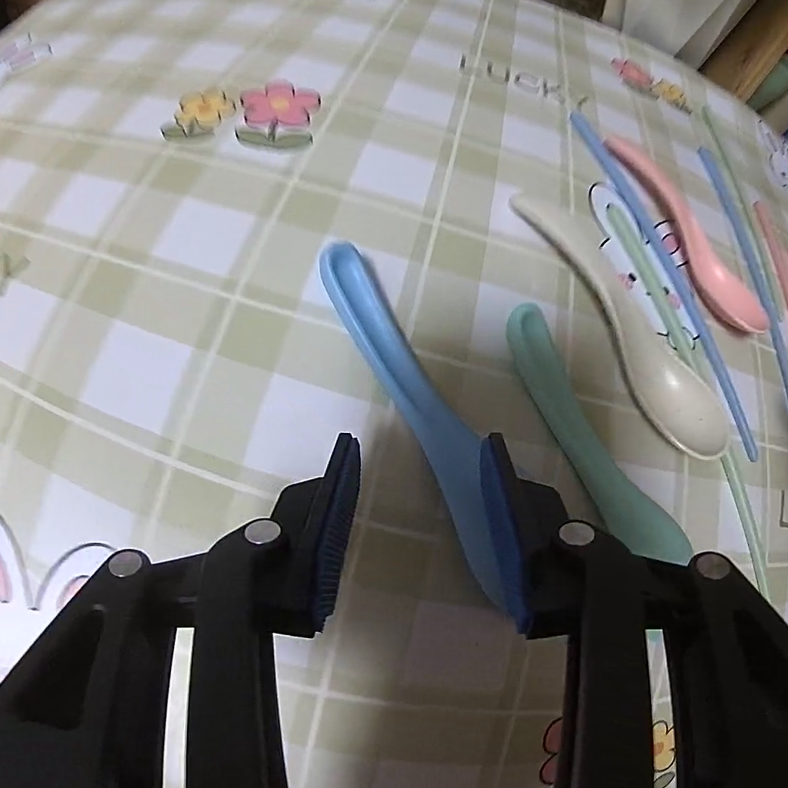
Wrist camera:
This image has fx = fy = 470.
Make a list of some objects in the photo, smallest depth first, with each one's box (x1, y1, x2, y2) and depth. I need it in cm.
blue spoon: [319, 242, 507, 612]; 14.9 cm
green spoon: [506, 304, 693, 565]; 15.0 cm
beige spoon: [510, 195, 730, 459]; 17.9 cm
pink spoon: [604, 136, 770, 334]; 21.1 cm
red flower: [241, 80, 320, 127]; 21.5 cm
green chopstick: [606, 204, 770, 600]; 22.8 cm
blue chopstick: [570, 111, 758, 462]; 24.3 cm

